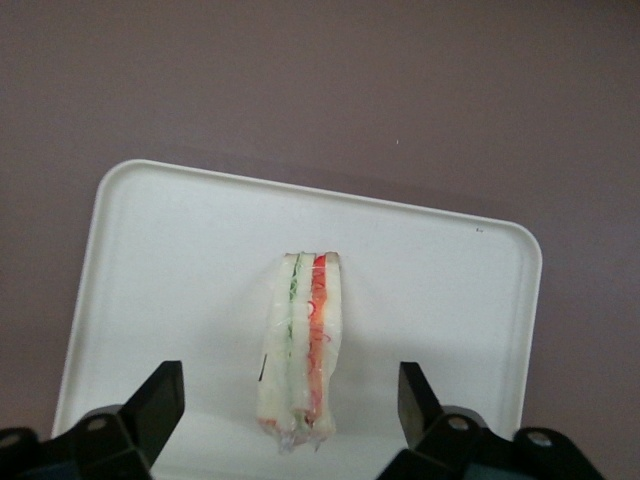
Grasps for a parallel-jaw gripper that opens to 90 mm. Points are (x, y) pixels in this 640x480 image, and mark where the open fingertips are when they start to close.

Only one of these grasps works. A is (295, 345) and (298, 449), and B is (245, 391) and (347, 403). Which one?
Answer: B

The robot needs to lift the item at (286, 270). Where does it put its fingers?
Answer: [[251, 342], [351, 351]]

